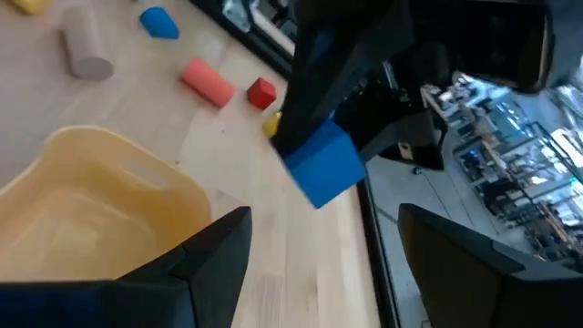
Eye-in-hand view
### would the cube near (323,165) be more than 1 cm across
Yes

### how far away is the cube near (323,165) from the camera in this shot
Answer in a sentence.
From the viewpoint of this photo, the cube near (323,165) is 12.8 cm away.

